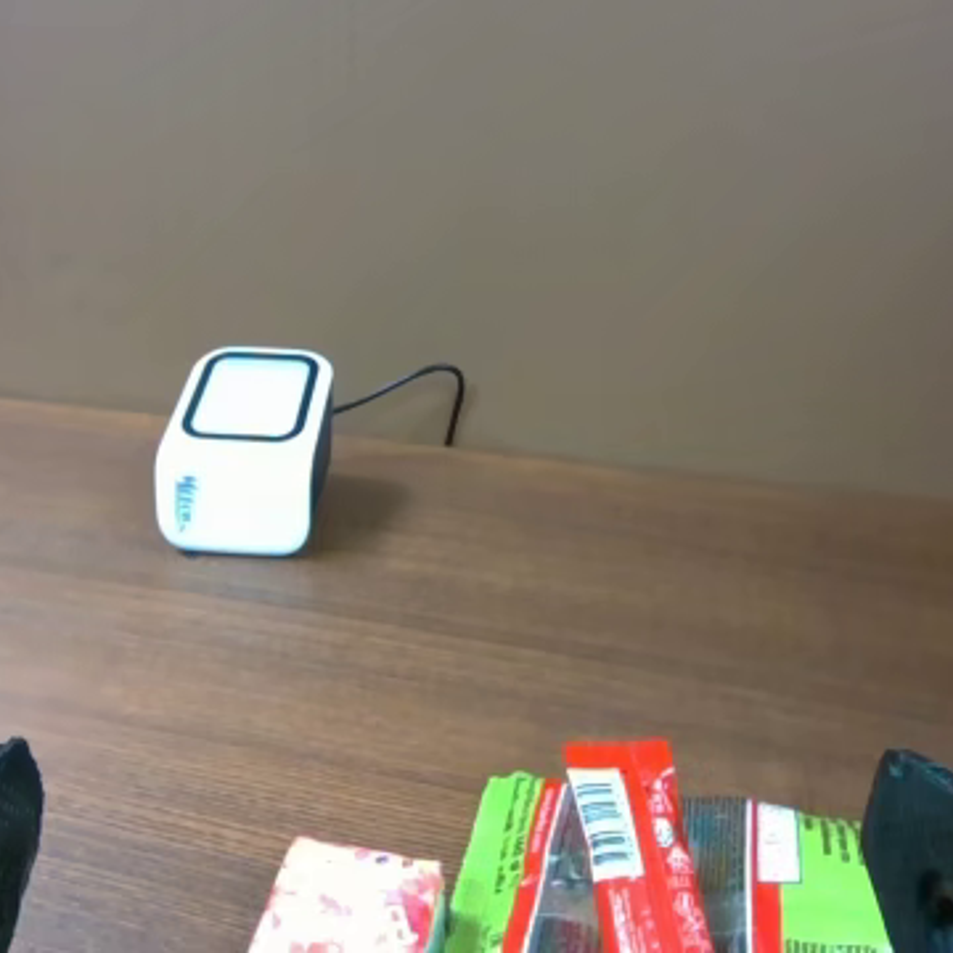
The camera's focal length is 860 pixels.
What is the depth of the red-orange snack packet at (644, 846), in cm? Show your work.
True span ≈ 2.7 cm
Opposite edges: (591, 858), (681, 839)
Apparent span = √((681 − 591)² + (858 − 839)²) = 92 px
Depth = focal length × true span / apparent span = 860 × 2.7 / 92 = 25.2 cm
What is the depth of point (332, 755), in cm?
35.5
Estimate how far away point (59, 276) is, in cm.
66.1
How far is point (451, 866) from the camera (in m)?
0.306
